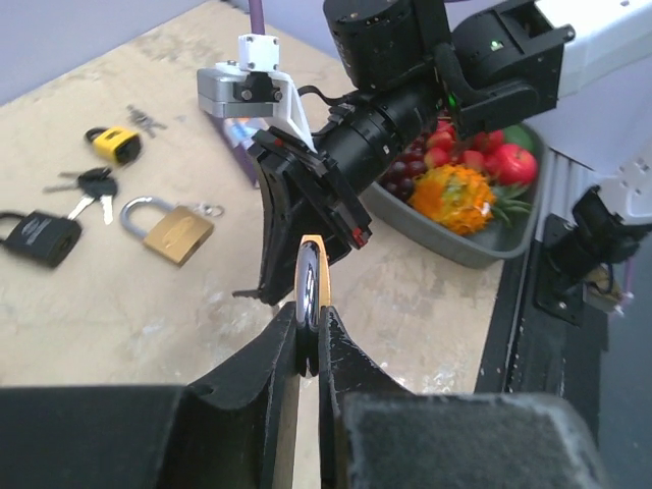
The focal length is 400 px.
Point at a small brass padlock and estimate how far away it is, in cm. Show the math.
Position in the image: (181, 231)
Edges: (126, 203), (199, 246)
Size in pixels = √((199 − 126)² + (246 − 203)²) = 85 px
Real size ≈ 10.5 cm
Depth = focal length × real size ÷ size in pixels = 400 × 10.5 ÷ 85 = 49.4 cm
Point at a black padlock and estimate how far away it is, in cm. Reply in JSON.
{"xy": [44, 238], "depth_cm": 40.4}
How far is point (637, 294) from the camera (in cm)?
60.6
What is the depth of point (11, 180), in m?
0.461
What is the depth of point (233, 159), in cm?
56.6
